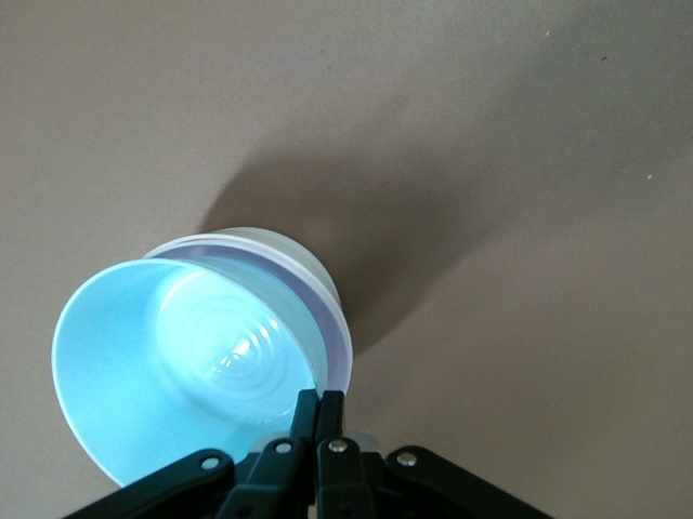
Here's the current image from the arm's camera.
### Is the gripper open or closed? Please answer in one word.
Closed

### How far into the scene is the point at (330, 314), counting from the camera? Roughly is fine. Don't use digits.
twenty centimetres

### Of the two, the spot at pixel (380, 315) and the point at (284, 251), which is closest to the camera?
the point at (284, 251)

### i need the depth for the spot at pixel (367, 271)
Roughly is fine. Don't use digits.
twenty-two centimetres

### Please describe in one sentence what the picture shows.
A black gripper is at the rim of a light blue, cup-like container that overlaps a pale lavender one on a plain greyish-brown surface, with a soft shadow beside them.

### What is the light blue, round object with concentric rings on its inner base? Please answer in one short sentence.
It is an empty cup or bowl.

